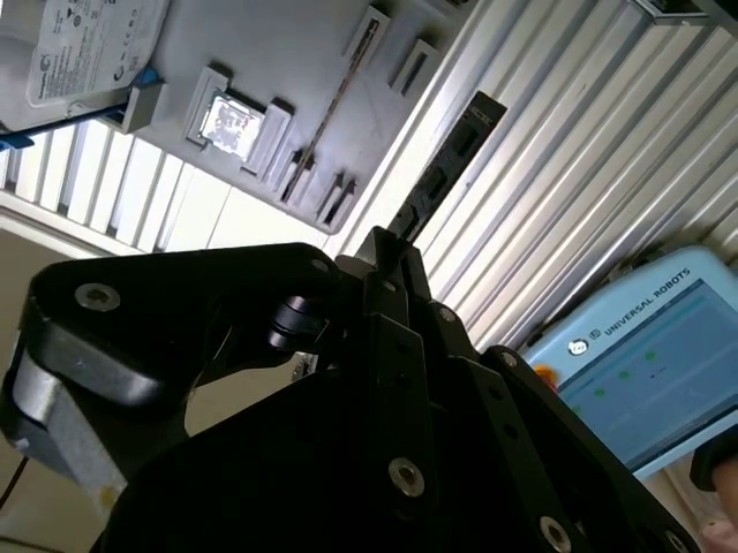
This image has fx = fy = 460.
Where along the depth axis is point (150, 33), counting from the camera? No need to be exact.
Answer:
28 cm
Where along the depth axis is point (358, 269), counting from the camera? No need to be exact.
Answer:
13 cm
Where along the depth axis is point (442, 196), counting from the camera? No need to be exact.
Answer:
14 cm
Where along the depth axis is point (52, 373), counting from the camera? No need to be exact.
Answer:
7 cm
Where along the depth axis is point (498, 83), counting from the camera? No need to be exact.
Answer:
32 cm
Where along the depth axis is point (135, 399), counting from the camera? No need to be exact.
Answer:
7 cm
